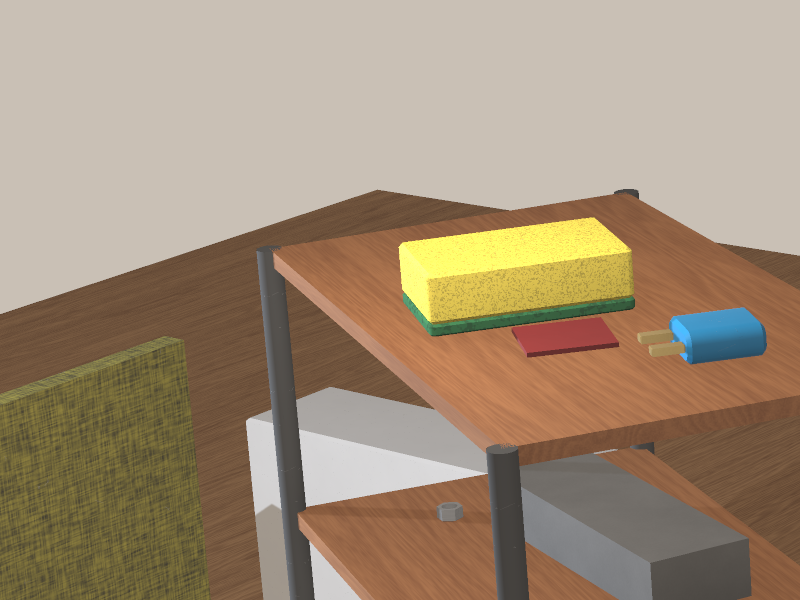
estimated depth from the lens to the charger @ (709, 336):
1.5 m
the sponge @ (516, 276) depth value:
1.6 m
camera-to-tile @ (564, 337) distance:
1.5 m
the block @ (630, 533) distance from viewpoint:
1.6 m
